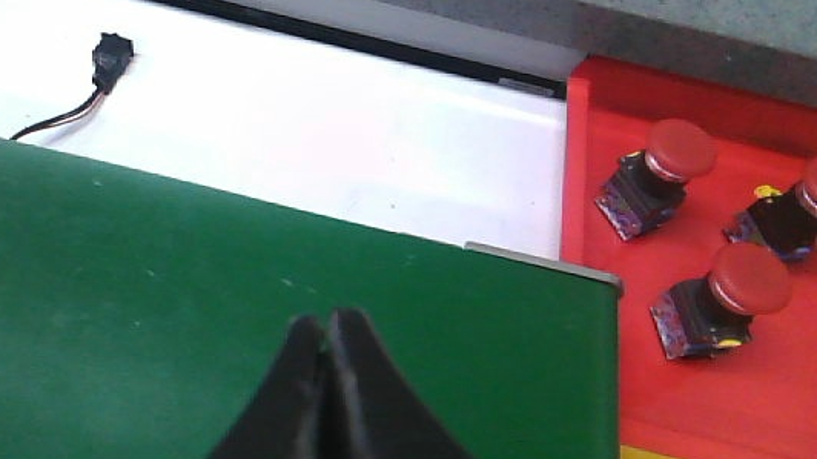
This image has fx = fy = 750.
Measuring the gap starting at the red button at [750, 280] and ending at the gripper, which direction would the ruler point, from the camera's view, left or right?
left
Shifting the gripper to the camera's left: is that moving closer to the red button at [750, 280]?
no
